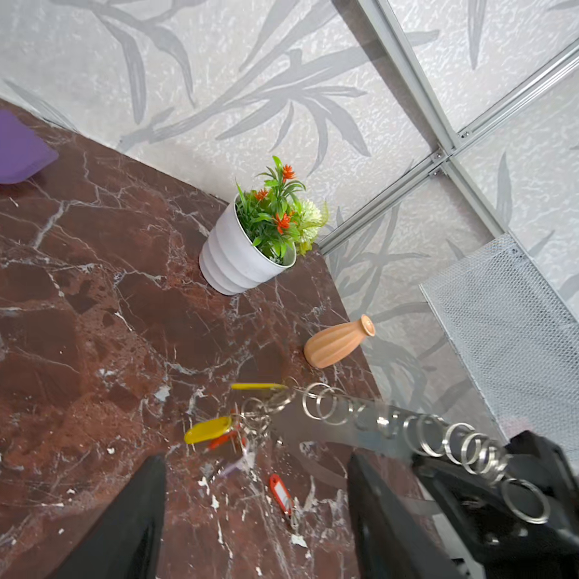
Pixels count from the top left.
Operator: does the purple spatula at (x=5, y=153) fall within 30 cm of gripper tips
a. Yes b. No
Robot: b
